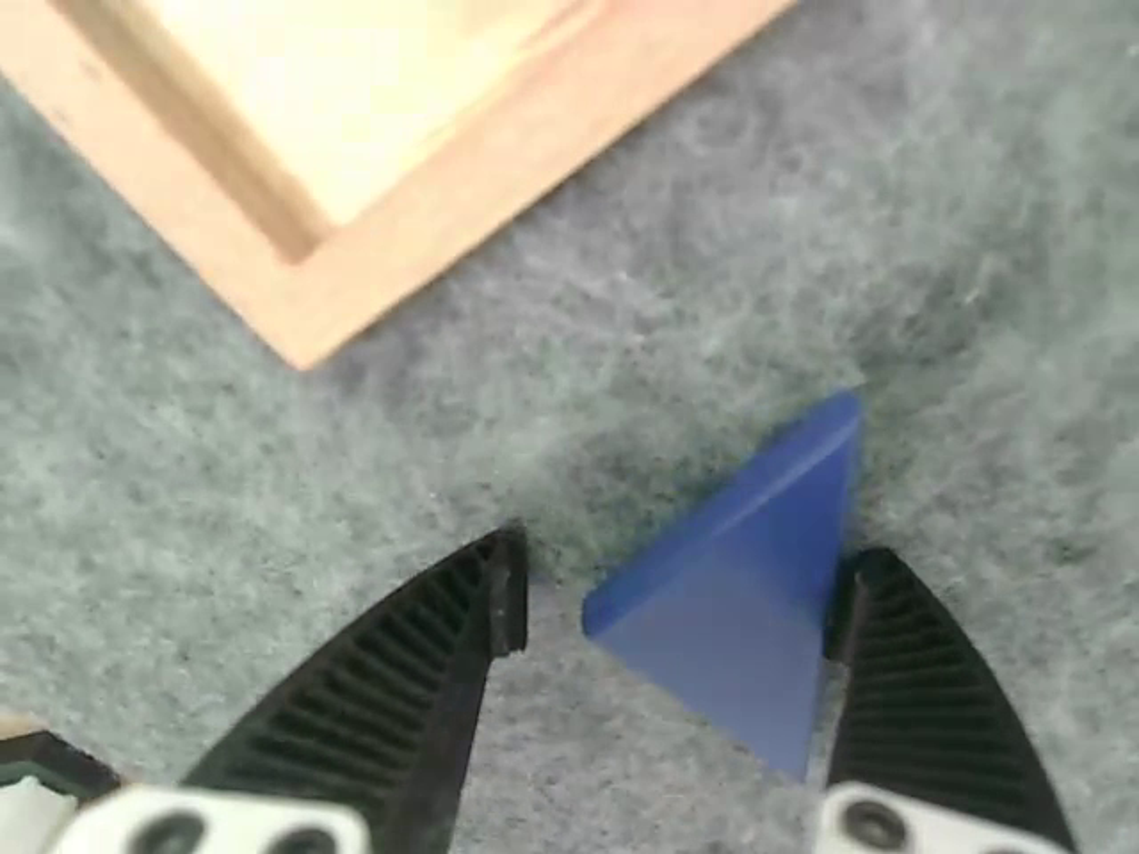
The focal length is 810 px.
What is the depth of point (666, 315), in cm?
10.1
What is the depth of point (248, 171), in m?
0.091
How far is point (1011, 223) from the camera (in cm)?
9.3
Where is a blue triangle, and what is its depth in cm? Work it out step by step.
Position in the image: (714, 612)
Edges: (641, 554), (834, 586)
Size in pixels = sqrt((834 - 641)^2 + (586 - 554)^2) = 196 px
Physical size: about 2.6 cm
Distance = focal length * physical size / size in pixels = 810 * 2.6 / 196 = 10.7 cm
